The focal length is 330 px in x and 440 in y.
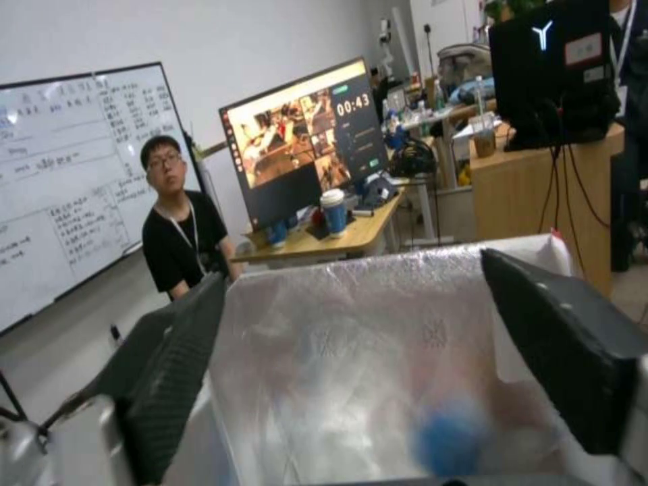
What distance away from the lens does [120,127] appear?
7.118 ft

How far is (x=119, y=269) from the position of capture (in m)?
2.285

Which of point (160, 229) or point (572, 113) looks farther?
point (160, 229)

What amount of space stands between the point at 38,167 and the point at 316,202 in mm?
1633

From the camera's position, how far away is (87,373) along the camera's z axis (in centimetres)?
210.7

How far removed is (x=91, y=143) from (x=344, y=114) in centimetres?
169.1

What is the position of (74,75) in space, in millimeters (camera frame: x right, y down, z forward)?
(-1525, -784, 1972)

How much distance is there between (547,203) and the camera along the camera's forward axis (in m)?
1.191

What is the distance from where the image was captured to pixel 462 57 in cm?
238.3

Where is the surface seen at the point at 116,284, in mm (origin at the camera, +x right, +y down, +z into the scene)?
(-1452, 197, 2267)

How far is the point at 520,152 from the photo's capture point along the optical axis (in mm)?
1235

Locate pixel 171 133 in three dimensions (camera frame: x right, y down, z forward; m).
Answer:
(-1.158, -0.647, 2.471)

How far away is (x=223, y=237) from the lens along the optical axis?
6.125 ft

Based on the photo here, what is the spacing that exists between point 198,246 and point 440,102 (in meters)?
1.904

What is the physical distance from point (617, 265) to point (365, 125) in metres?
1.517

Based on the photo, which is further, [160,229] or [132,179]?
[132,179]

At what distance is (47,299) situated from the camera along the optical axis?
5.931 feet

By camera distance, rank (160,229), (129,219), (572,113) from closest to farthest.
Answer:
(572,113), (160,229), (129,219)

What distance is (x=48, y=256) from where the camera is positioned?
5.964 feet

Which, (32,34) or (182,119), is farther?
(182,119)

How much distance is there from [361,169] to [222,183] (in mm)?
1798

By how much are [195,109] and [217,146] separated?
0.301 meters

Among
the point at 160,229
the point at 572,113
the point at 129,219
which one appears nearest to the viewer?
the point at 572,113
